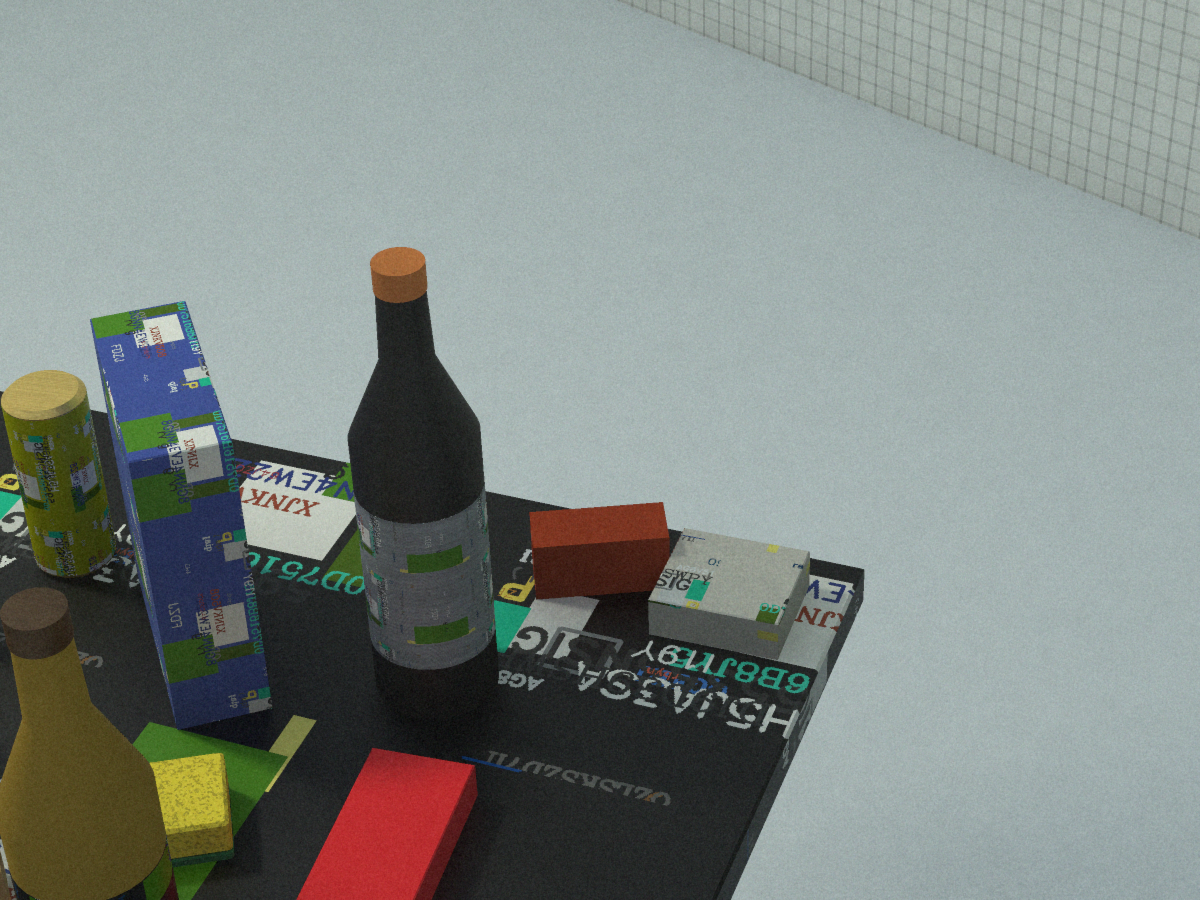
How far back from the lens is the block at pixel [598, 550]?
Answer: roughly 152 centimeters
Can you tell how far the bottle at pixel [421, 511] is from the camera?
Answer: roughly 136 centimeters
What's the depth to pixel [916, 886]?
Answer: roughly 257 centimeters
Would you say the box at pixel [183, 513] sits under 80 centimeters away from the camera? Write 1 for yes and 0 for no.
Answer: 0
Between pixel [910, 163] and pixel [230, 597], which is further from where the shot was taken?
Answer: pixel [910, 163]
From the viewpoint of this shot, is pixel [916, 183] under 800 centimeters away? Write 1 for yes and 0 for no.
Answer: 1
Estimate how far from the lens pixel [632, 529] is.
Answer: roughly 153 centimeters
